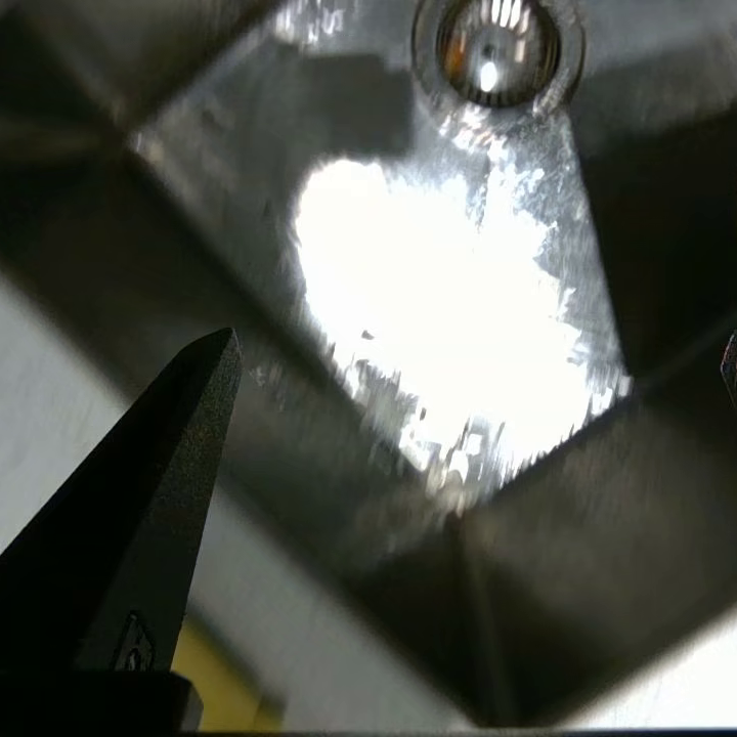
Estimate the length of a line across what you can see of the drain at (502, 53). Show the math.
Real size ≈ 8.2 cm
Edges: (437, 53), (559, 53)
Apparent size = 559 - 437 = 122 px
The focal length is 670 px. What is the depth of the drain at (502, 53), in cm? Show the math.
Distance = focal length · real size / apparent size = 670 · 8.2 / 122 = 45.0 cm
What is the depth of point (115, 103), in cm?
40.0
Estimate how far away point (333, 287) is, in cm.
47.4
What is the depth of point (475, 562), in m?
0.488
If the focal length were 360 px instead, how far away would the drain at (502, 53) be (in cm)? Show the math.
Distance = focal length · real size / apparent size = 360 · 8.2 / 122 = 24.2 cm
